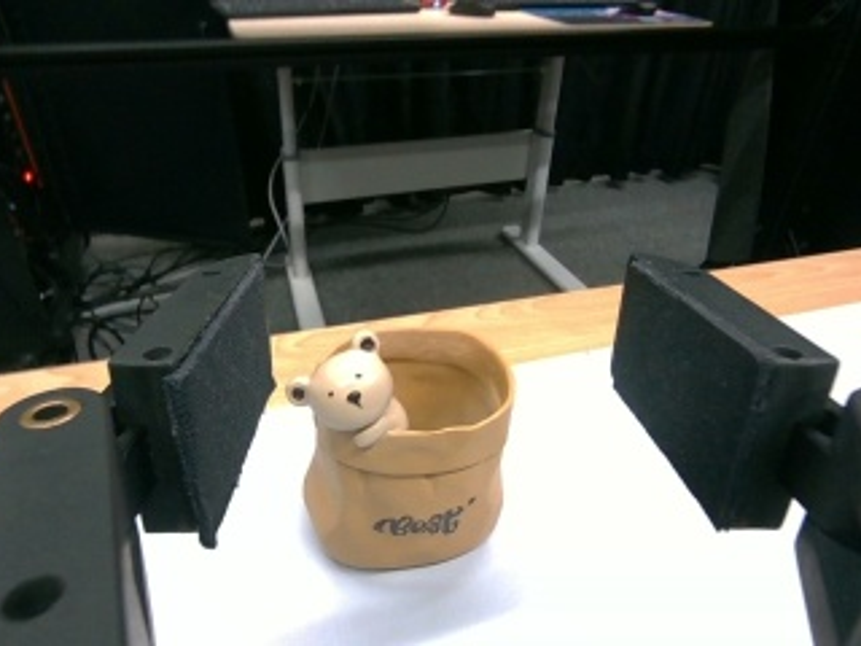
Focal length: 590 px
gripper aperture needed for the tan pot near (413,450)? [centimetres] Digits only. 7.1
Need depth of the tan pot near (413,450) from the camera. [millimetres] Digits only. 205
